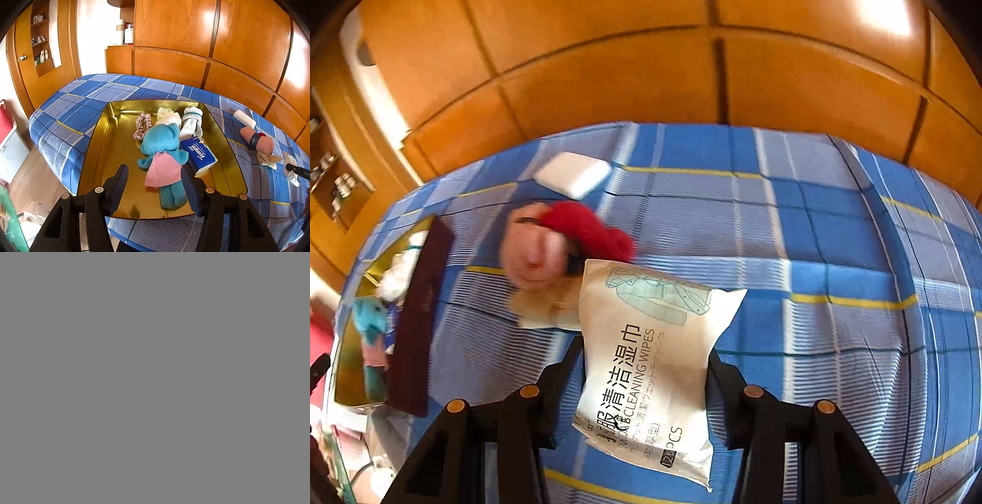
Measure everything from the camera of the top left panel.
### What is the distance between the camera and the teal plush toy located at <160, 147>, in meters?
0.197 meters, roughly.

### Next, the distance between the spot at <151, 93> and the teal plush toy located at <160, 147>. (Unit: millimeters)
Roughly 298 millimeters in a straight line.

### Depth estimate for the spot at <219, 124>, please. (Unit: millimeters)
The spot at <219, 124> sits about 331 millimeters away.

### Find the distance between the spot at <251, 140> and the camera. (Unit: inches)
The spot at <251, 140> sits about 10.3 inches away.

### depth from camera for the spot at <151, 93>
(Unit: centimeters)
I'd estimate 43.5 centimeters.

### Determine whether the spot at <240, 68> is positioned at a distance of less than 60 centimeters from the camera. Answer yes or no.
Yes.

